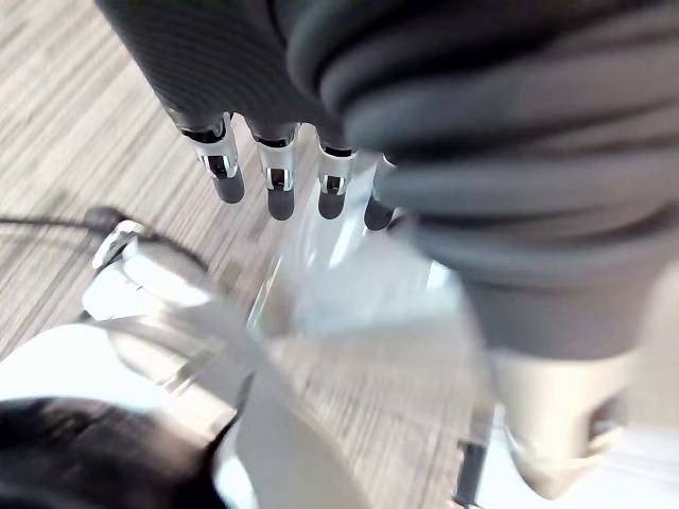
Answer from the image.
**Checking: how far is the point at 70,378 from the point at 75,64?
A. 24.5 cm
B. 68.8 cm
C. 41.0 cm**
B

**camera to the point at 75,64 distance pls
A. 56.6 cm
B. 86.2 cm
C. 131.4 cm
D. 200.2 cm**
A

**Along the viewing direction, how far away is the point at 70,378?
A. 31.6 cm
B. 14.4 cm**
B

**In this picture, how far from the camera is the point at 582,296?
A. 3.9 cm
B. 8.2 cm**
B

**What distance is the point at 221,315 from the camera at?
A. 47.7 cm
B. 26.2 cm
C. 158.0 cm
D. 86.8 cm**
B

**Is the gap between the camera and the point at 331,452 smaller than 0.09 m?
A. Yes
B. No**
B

